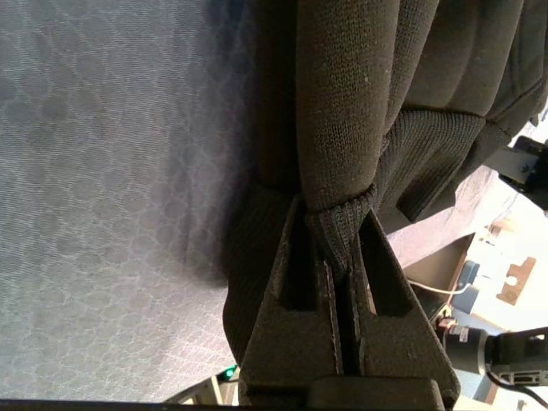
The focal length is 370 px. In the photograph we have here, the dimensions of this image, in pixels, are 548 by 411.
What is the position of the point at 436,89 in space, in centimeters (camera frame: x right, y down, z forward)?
(8.8, -6.3, 19.9)

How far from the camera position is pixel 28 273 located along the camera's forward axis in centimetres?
10.5

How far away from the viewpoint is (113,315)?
12.5 centimetres

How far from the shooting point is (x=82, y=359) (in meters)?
0.13

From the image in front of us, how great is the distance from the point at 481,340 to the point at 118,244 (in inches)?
28.91

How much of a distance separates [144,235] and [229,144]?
39mm

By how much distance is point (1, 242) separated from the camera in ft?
0.32

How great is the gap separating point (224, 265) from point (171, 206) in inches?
1.55

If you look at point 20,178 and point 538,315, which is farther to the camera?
point 538,315

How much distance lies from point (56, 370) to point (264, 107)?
0.364 feet

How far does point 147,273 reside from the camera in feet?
0.40

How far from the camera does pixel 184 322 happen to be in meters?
0.14

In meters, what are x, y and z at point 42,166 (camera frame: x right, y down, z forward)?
(-0.057, -0.009, 0.095)

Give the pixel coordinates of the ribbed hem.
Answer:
[338,228]

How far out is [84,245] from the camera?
10.9 centimetres

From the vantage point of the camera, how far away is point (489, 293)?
1548mm

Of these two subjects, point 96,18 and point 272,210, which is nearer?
point 96,18

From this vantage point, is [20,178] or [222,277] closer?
[20,178]
